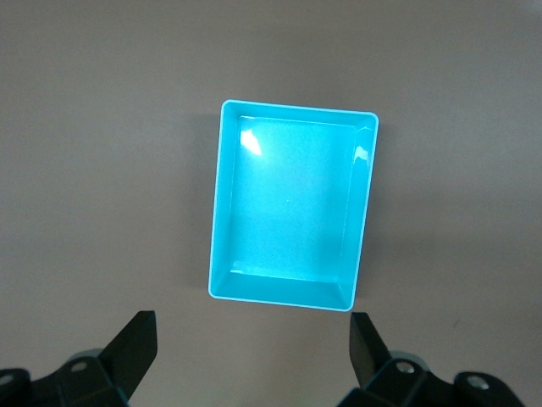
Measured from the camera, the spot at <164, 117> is 608 millimetres away.
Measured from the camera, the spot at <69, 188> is 632 millimetres away.
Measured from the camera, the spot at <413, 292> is 642 millimetres away.
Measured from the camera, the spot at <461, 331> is 651 millimetres away.
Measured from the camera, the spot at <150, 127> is 612 millimetres away.
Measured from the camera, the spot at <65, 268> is 654 millimetres away.
